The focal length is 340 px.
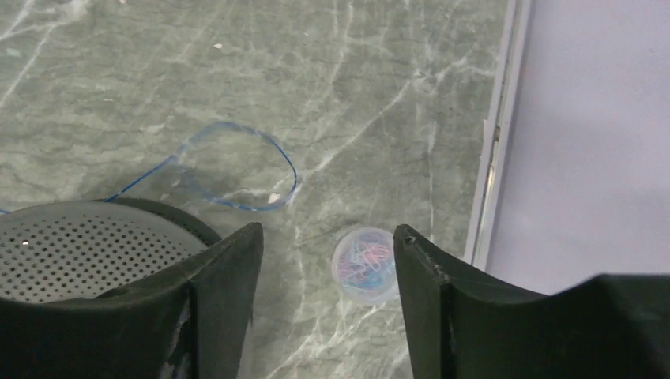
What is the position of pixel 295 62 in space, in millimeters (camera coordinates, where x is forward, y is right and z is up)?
(298, -40, 109)

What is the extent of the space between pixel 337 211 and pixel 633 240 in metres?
0.229

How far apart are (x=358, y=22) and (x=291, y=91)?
0.298 feet

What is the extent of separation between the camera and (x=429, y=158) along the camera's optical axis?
332 mm

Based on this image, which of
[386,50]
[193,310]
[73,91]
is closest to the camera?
[193,310]

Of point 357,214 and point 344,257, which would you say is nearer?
point 344,257

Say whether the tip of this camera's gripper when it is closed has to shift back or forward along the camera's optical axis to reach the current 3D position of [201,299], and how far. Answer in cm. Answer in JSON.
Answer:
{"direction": "back", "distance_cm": 6.4}

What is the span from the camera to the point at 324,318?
0.307 metres

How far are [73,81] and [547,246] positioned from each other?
1.398 feet

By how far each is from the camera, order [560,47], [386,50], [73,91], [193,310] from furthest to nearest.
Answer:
[560,47] → [386,50] → [73,91] → [193,310]

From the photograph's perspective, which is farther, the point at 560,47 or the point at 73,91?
the point at 560,47

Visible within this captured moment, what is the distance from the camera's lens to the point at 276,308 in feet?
0.971

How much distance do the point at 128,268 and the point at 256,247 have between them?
0.399 ft

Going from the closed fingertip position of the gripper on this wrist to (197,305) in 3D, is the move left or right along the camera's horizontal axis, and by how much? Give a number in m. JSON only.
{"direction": "left", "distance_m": 0.029}

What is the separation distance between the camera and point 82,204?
20.0 cm

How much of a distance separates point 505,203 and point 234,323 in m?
0.350

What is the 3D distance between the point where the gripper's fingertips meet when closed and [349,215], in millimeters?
163

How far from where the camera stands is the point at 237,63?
286 mm

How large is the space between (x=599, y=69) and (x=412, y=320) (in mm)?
323

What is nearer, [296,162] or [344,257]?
[344,257]

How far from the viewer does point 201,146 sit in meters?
0.280

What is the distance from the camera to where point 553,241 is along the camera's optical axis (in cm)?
31.8

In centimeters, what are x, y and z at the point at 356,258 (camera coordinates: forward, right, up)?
(27.2, 1.2, -5.6)

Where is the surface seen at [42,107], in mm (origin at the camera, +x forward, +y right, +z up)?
(251, -222, 59)

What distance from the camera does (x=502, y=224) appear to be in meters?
0.379

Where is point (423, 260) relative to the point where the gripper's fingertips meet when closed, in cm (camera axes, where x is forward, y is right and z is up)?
(-5.1, 2.9, -0.2)

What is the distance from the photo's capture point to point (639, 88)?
10.64 inches
